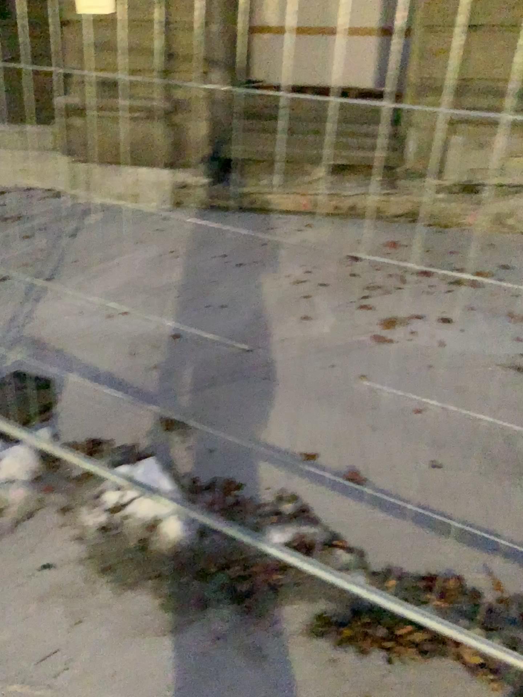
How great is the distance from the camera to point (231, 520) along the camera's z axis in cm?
201

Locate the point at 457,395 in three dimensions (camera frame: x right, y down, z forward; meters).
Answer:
(1.03, 0.28, 3.02)

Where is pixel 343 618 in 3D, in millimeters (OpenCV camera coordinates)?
(245, 820, 1703)

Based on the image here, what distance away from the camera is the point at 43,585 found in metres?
1.75

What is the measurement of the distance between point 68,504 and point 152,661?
0.72m

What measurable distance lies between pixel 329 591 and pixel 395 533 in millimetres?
374

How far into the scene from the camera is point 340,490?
2250 mm

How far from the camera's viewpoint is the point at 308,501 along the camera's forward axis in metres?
2.18

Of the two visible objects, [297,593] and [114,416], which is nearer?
[297,593]

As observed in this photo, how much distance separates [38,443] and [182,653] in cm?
95

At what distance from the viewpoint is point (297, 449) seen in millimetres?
2484

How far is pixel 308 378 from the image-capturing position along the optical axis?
3.09 meters

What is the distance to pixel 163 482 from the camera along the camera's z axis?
85.7 inches

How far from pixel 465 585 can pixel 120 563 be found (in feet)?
3.65

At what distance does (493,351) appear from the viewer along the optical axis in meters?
3.49

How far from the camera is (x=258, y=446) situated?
8.16 feet

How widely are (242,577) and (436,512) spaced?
802mm

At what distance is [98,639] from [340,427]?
4.68 feet

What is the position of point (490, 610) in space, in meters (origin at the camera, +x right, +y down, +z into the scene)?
(0.70, 0.82, 1.76)
